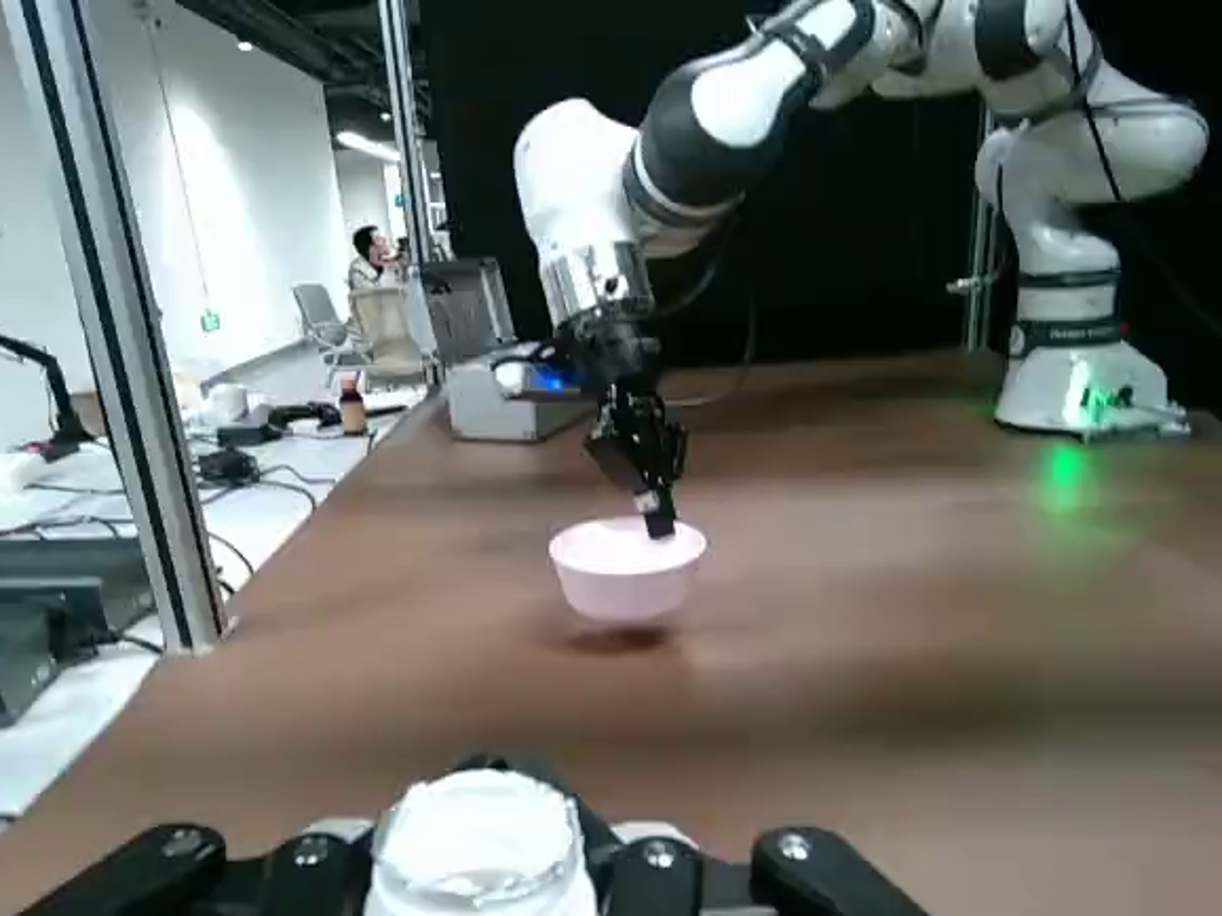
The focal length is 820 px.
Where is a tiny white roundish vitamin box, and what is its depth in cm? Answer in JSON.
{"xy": [475, 900], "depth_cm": 9.5}
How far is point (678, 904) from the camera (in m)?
0.097
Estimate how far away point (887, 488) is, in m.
0.938
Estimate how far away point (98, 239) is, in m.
0.533
